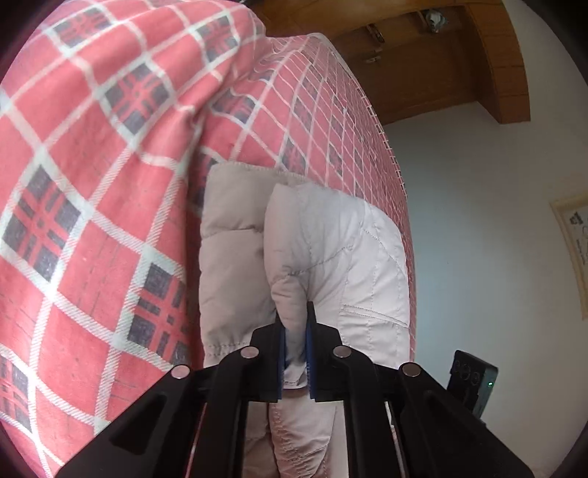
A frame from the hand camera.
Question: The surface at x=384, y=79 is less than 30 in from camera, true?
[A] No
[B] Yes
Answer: A

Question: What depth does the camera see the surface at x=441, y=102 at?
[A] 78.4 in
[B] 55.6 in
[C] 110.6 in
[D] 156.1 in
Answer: A

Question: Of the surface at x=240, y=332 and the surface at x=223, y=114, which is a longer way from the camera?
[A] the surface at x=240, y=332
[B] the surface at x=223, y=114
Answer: B

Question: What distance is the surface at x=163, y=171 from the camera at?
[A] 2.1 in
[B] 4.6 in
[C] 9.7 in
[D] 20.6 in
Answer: B

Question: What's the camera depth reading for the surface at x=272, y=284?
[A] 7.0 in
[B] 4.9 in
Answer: B

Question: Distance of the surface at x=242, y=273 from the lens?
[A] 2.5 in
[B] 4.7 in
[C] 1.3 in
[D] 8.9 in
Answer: B

